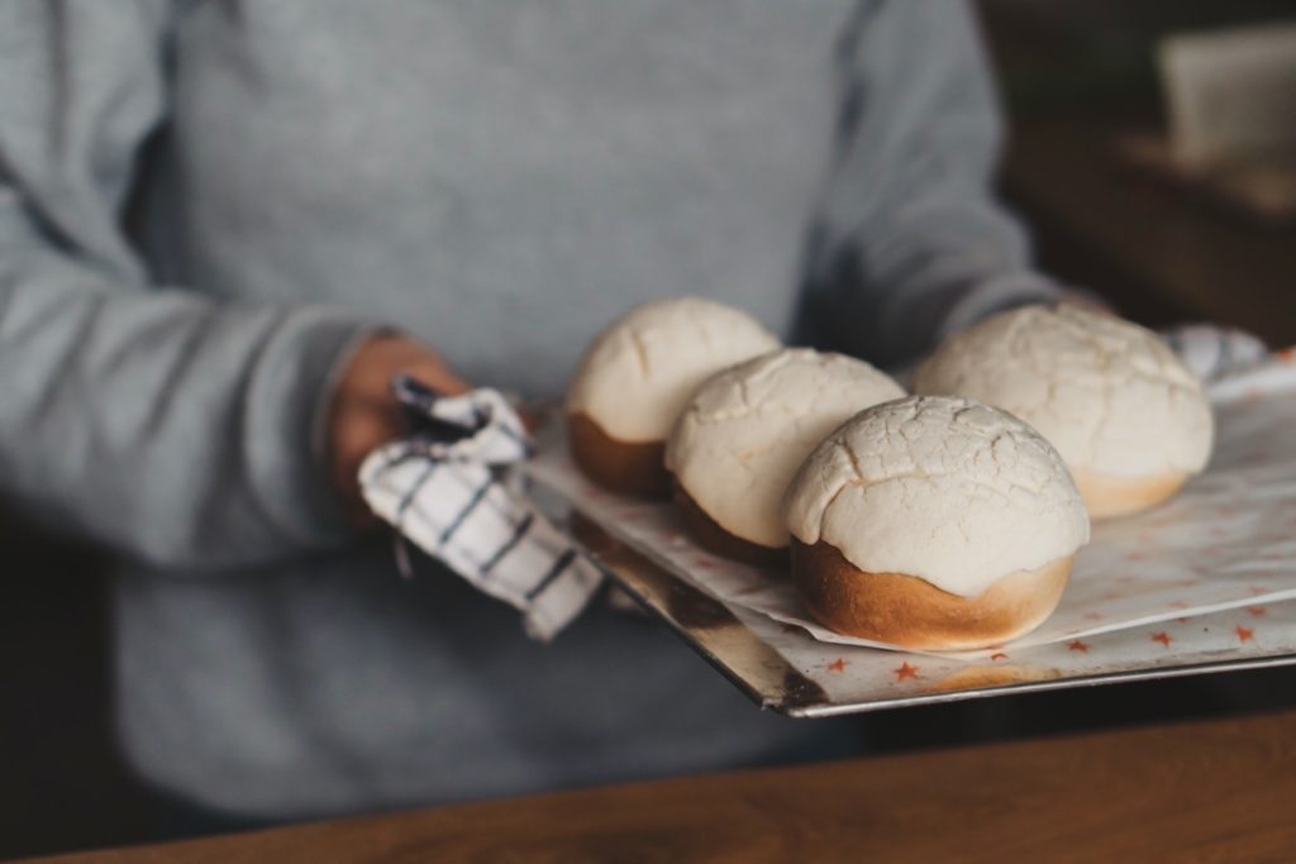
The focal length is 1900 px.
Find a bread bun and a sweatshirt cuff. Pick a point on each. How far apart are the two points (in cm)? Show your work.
Bread bun: pixel (933, 526), depth ≈ 64.9 cm
Sweatshirt cuff: pixel (303, 425), depth ≈ 84.0 cm
Difference in the image plane ≈ 25.2 cm
Depth difference = 84.0 − 64.9 = 19.1 cm
Distance = √(difference in the image plane² + depth difference²) = √(25.2² + 19.1²) = 31.6 cm
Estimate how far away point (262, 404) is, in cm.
84.1
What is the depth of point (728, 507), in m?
0.718
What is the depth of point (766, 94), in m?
0.987
